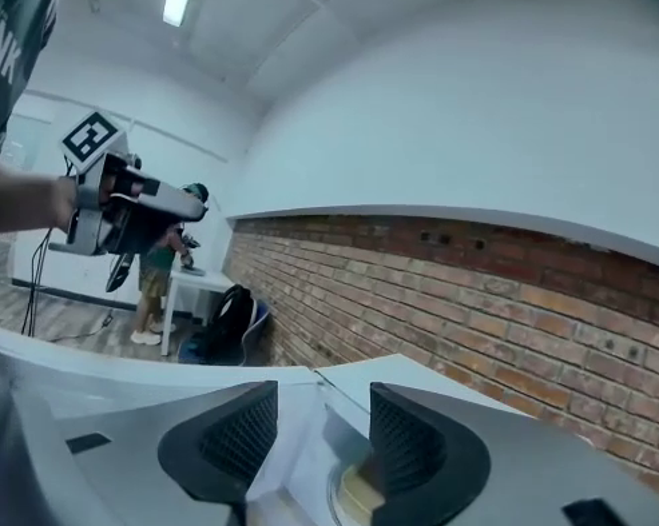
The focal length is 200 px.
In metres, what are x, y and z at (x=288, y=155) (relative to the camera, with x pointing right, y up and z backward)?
(-0.307, 0.812, -1.424)

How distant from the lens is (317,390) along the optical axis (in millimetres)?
215

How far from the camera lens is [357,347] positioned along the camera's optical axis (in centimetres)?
76.6

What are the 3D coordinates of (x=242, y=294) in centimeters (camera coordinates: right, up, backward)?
(-53.2, -18.7, -116.5)

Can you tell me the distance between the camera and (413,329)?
25.11 inches

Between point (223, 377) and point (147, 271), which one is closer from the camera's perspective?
point (223, 377)

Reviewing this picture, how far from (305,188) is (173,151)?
205.4 cm

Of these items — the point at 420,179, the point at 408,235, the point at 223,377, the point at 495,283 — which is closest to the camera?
the point at 223,377

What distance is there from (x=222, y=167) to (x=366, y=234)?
2255mm

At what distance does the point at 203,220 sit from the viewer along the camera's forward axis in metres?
2.18

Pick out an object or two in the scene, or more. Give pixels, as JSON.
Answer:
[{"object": "round turntable plate", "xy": [338, 510]}]

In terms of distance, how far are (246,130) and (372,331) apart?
2.87m

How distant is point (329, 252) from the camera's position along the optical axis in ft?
3.43

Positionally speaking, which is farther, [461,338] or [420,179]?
[420,179]

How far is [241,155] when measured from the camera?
7.697 ft

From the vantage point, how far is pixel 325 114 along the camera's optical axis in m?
1.22

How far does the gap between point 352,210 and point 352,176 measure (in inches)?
5.94

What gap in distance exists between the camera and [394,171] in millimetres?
706
